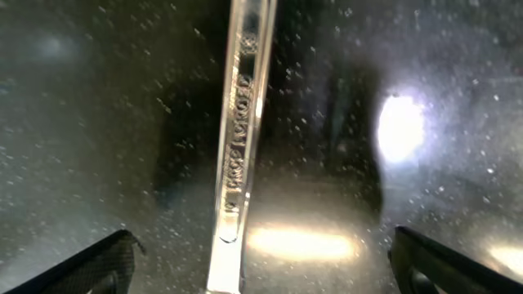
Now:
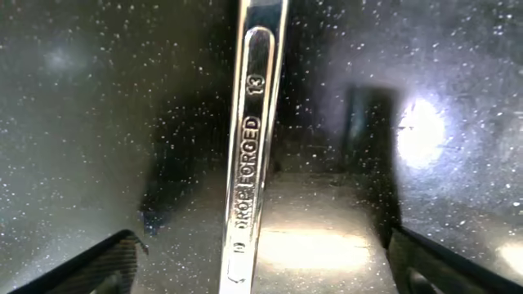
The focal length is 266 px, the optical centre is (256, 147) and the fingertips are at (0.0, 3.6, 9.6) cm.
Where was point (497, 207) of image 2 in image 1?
[473, 173]
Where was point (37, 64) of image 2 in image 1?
[32, 54]
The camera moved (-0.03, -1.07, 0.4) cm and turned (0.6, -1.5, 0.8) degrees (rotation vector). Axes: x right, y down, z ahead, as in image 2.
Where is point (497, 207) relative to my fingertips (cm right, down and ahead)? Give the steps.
Same point in image 1: (473, 173)
Lens distortion: small
Without the rotation = (473, 173) rotated by (-0.6, 1.5, -0.8) degrees = (485, 173)
Parallax in y = 173 - 207 = -34 px
Pixels from centre = 173 - 147 = 26 px
Depth = (focal length · move down - pixels from centre · move ahead) / parallax = (266 · (-1.07) - 26 · 0.4) / (-34) = (-284.62 - 10.4) / (-34) = -295.02 / (-34) = 8.7 cm
Right of the camera = (x - centre x) · depth / focal length = (497 - 256) · 8.7 / 266 = 7.9 cm
Down from the camera = (y - centre y) · depth / focal length = (207 - 147) · 8.7 / 266 = 2.0 cm
From the fingertips = (right, down, depth) - fingertips = (7.9, 2.0, 8.7) - (0.0, 3.6, 9.6) = (7.9, -1.6, -0.9) cm
Would closing now pinch that exact spot? no
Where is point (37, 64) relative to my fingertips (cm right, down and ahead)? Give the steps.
Same point in image 1: (32, 54)
Lens distortion: small
Without the rotation = (32, 54) rotated by (-0.6, 1.5, -0.8) degrees = (43, 62)
Parallax in x = 43 - 37 = 6 px, too small to triangulate
Depth by eye ≈ 7.9 cm
Right of the camera = (x - centre x) · depth / focal length = (37 - 256) · 7.9 / 266 = -6.5 cm
Down from the camera = (y - centre y) · depth / focal length = (64 - 147) · 7.9 / 266 = -2.5 cm
From the fingertips = (right, down, depth) - fingertips = (-6.5, -2.5, 7.9) - (0.0, 3.6, 9.6) = (-6.5, -6.1, -1.7) cm
Would closing now pinch that exact spot? no
